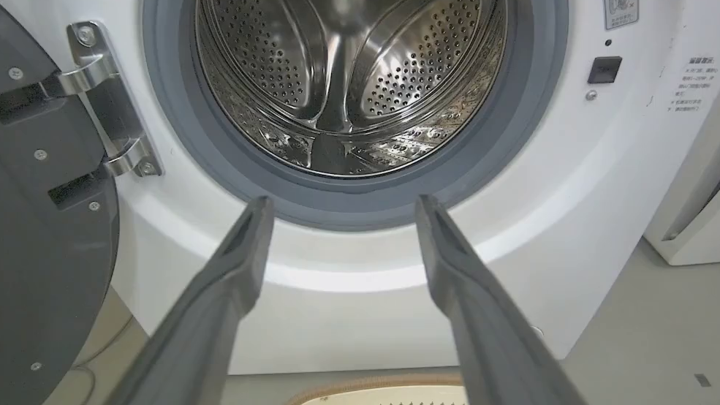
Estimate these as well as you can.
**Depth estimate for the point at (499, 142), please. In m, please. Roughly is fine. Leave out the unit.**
0.34

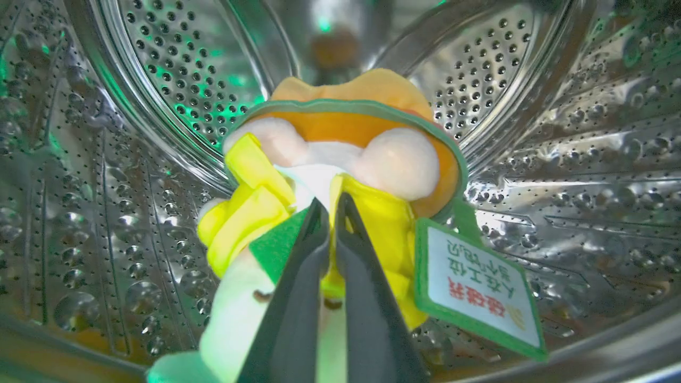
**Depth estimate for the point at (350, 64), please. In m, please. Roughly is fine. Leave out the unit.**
0.30

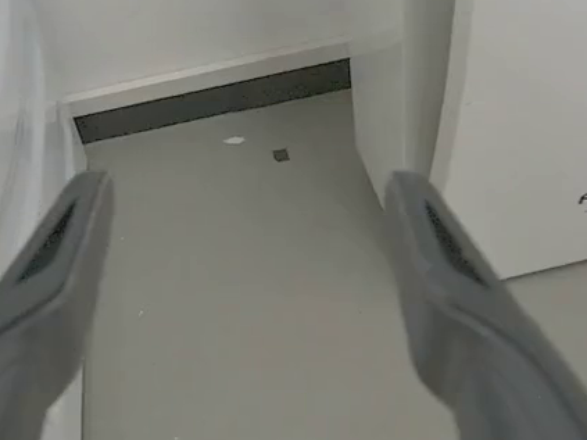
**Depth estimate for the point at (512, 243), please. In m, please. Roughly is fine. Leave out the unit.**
0.57

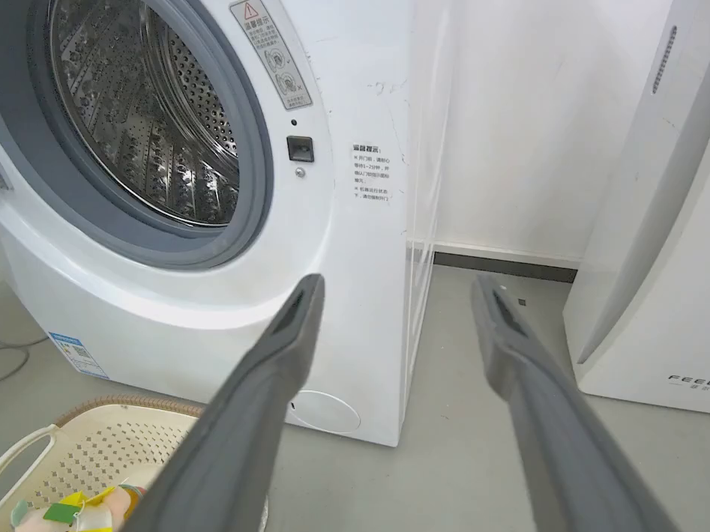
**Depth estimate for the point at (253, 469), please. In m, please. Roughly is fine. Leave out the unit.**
0.06

